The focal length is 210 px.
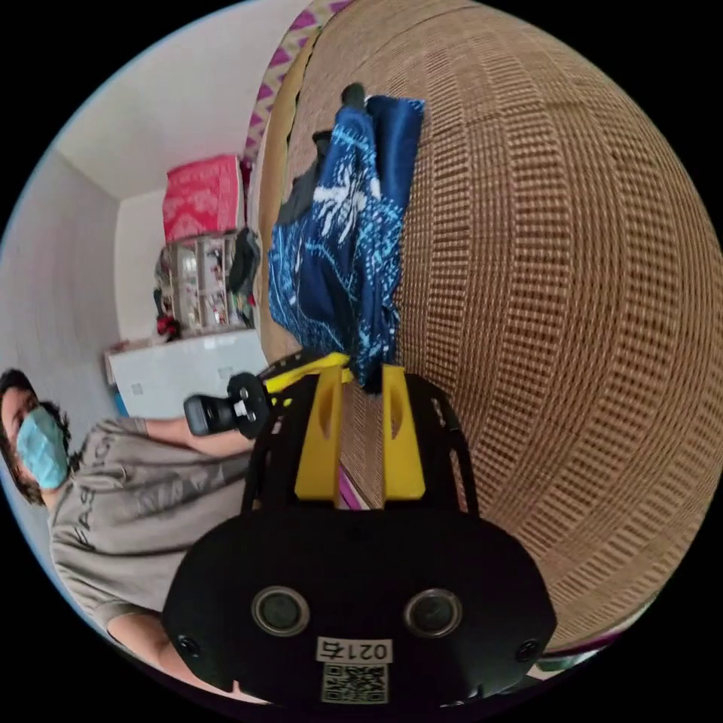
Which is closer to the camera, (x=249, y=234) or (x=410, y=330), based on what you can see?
(x=410, y=330)

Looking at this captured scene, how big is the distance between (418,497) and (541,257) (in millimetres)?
120

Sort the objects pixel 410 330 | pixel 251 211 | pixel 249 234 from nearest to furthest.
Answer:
1. pixel 410 330
2. pixel 249 234
3. pixel 251 211

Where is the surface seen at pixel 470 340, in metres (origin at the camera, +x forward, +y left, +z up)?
(0.123, -0.066, 0.017)

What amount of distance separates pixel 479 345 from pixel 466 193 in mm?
97

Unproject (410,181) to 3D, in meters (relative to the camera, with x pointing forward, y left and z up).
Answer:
(0.125, -0.035, 0.144)

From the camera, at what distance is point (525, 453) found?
0.328 ft

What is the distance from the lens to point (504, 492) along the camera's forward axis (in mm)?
112

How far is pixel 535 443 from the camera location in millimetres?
94

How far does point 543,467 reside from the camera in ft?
0.292

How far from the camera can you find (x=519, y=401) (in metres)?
0.102

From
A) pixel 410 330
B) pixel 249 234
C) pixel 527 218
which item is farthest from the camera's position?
pixel 249 234

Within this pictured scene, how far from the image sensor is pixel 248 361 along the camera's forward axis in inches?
79.50

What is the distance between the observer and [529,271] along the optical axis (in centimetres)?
8.3

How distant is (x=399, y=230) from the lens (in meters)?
0.148

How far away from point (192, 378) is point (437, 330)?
2.513 m

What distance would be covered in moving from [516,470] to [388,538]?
113 mm

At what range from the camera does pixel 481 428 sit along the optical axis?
0.128m

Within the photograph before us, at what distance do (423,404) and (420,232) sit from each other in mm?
125

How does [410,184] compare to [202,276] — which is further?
[202,276]

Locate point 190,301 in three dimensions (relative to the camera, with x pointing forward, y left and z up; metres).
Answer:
(1.861, 1.976, 0.744)

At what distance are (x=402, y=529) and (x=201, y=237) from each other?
2667 millimetres
